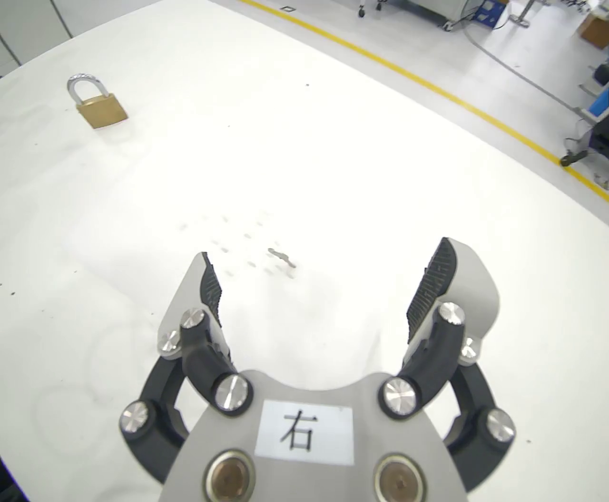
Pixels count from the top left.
Quick sanity check: the small grey metal key located at (283,257) more than 10 cm out from the camera?
Answer: Yes
what depth is the surface at (101,255) at
Answer: Around 20.6 cm
In this picture, how far from the camera is the surface at (229,275)?
Answer: Around 20.6 cm
Given the surface at (371,15) and the surface at (527,256), return the one farther from the camera.
Answer: The surface at (371,15)
Which is at a greater distance from the camera, the surface at (375,89) or the surface at (102,110)?
Answer: The surface at (375,89)
